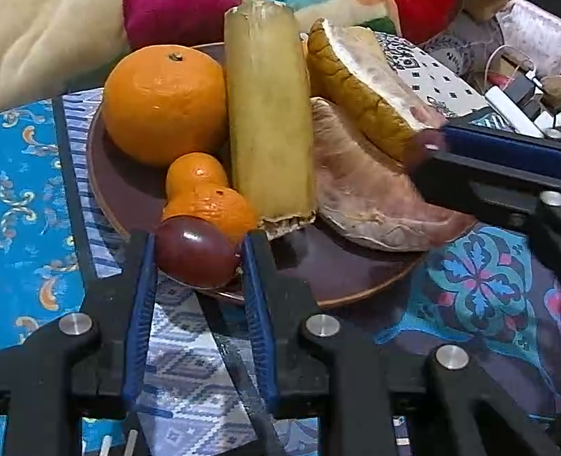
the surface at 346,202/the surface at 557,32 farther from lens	the surface at 557,32
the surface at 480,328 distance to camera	0.198 m
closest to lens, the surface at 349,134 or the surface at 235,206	the surface at 235,206
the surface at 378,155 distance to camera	0.191 m
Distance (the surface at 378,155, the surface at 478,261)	0.095 m
